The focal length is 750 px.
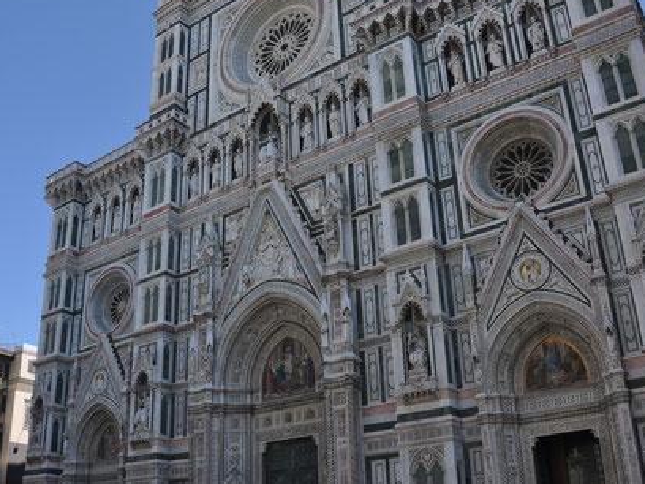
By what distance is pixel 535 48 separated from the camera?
74.3 ft

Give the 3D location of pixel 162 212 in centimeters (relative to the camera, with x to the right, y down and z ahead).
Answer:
(-637, -116, 2956)

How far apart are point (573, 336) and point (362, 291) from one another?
6399 millimetres

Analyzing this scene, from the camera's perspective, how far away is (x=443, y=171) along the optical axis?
23.2 metres

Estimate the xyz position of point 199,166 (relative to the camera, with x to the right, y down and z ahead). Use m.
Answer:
(-4.90, -3.00, 29.88)

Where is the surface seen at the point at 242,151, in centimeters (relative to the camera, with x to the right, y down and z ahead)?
(-305, -346, 2860)

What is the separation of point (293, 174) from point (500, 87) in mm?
7742

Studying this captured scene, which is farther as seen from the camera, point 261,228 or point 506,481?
point 261,228

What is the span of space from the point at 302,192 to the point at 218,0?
11.7m

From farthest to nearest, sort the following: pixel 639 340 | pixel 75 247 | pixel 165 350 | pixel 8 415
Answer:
pixel 8 415 > pixel 75 247 > pixel 165 350 > pixel 639 340

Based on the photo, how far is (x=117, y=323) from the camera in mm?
30464

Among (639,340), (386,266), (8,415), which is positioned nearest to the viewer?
(639,340)

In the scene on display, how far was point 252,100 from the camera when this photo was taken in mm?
28609

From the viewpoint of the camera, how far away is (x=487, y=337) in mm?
20229

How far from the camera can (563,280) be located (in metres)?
19.7

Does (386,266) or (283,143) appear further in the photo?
(283,143)

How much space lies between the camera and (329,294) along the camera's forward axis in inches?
923

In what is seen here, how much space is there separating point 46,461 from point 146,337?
660 centimetres

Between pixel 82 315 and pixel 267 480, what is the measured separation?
1224 centimetres

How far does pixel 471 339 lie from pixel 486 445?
2814mm

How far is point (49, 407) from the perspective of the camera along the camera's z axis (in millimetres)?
29888

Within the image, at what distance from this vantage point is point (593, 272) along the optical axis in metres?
19.2

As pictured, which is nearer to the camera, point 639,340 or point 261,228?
point 639,340
